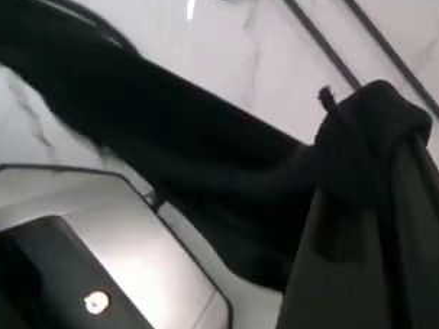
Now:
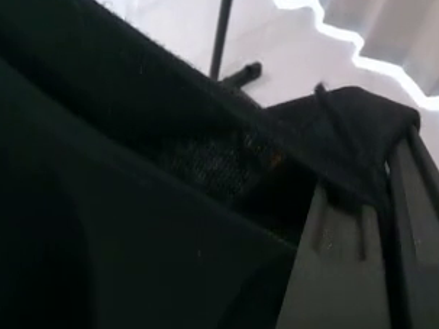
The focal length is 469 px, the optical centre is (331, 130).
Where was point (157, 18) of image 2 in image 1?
out of view
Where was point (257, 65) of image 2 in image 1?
out of view
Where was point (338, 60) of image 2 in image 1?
out of view
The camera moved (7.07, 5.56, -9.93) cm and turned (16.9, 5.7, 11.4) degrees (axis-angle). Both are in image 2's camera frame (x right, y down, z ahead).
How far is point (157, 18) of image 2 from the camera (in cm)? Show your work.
In image 1: out of view, so can't triangulate
Depth ≈ 145.5 cm
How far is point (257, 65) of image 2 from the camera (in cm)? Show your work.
In image 1: out of view, so can't triangulate
Depth ≈ 140.8 cm
